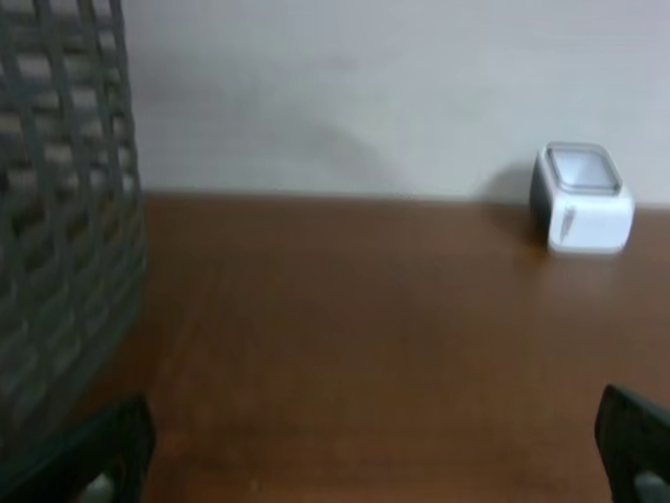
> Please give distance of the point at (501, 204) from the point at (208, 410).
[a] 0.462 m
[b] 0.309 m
a
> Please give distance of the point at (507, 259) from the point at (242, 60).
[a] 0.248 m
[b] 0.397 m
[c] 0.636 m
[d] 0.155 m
b
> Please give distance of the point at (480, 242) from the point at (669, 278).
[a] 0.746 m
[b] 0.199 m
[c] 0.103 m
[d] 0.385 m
b
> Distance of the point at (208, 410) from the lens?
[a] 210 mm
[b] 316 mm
b
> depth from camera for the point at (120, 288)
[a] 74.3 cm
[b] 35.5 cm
b
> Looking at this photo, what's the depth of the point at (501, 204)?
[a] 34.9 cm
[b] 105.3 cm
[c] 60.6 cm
c
